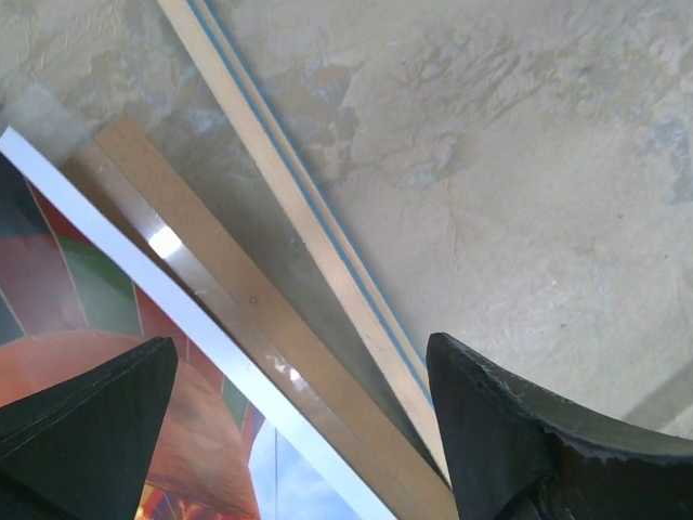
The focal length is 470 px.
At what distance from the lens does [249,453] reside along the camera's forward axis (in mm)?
255

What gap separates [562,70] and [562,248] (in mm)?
110

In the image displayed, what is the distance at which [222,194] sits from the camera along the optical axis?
0.279 m

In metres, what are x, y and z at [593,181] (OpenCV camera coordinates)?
(0.155, -0.049, 0.298)

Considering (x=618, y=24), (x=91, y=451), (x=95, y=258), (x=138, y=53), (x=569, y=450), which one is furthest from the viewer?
(x=618, y=24)

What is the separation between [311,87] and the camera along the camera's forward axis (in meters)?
0.281

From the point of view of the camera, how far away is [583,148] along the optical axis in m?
0.296

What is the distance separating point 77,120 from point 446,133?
22.3cm

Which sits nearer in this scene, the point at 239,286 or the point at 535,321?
the point at 239,286

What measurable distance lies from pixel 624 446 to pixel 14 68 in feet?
1.113

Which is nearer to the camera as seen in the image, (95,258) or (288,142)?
(95,258)

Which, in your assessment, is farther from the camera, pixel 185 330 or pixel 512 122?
pixel 512 122

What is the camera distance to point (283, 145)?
0.281 metres

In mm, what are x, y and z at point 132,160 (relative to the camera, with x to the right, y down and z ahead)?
(-105, -49, 224)

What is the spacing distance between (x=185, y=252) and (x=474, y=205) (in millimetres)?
174

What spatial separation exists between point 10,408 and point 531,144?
292 millimetres

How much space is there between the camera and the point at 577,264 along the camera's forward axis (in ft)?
0.983

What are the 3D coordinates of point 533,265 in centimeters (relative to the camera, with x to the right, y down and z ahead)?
(11.7, 0.4, 29.7)

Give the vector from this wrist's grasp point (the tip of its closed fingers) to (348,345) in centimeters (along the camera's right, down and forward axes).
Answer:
(1.5, 2.6, 14.2)

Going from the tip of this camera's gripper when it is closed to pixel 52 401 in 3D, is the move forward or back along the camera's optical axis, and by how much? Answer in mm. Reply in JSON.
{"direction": "back", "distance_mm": 62}

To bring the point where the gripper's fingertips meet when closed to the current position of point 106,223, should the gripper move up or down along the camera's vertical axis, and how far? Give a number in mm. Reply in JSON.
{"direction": "up", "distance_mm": 44}

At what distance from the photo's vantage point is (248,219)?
0.281m

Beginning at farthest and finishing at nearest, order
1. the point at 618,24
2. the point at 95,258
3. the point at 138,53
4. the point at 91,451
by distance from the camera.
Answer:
the point at 618,24 > the point at 138,53 > the point at 95,258 > the point at 91,451

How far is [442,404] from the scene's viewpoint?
0.133 m

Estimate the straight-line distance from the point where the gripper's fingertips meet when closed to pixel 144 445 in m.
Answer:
0.053

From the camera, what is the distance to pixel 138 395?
4.47 inches

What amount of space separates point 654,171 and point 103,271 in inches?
13.02
